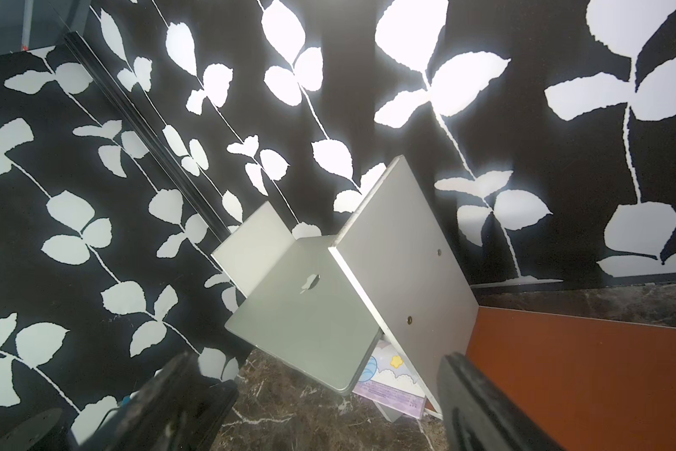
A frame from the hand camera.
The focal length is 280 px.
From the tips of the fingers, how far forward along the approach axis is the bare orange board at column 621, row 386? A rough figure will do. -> 10 centimetres
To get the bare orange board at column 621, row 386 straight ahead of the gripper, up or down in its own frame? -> down
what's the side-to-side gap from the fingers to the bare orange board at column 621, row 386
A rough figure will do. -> right: 28 centimetres
